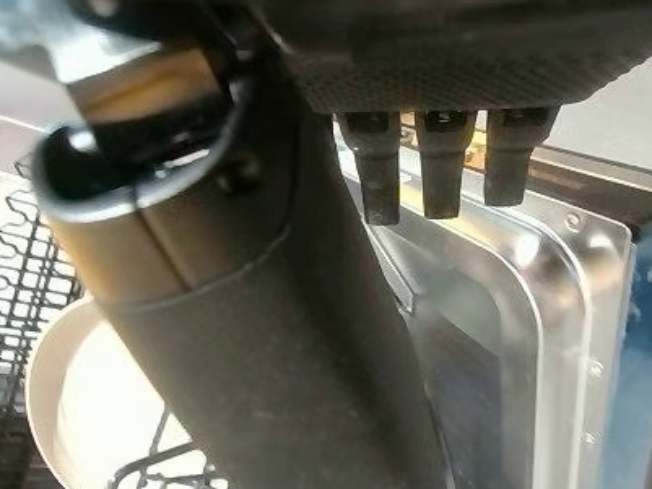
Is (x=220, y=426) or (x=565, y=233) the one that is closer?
(x=220, y=426)

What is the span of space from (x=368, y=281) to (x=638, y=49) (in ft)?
0.161

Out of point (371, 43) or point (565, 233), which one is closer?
point (371, 43)

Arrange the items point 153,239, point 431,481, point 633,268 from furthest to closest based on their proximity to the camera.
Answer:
point 633,268 > point 431,481 > point 153,239

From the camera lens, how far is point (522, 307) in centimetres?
22.2

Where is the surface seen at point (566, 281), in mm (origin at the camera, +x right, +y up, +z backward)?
(108, -16, -208)

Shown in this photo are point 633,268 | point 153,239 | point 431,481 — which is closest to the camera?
point 153,239

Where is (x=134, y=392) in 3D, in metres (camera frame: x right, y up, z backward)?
(-0.164, -0.129, -0.439)

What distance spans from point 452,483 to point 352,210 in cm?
6.1

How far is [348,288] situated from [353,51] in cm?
3.0

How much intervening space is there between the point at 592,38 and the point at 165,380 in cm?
7.1

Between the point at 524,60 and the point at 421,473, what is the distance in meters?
0.065

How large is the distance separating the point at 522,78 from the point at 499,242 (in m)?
0.169

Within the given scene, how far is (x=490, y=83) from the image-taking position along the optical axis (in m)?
0.076

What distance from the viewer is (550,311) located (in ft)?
0.692

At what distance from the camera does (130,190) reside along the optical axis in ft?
0.181

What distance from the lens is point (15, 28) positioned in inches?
2.22

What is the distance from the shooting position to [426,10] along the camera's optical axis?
0.059m

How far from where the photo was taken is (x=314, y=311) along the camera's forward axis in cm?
6.2

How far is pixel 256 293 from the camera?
0.192 ft

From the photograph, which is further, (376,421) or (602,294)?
(602,294)

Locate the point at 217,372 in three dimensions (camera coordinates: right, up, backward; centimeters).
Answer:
(-1.4, -1.6, -6.3)

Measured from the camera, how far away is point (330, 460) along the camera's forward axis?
0.227 feet
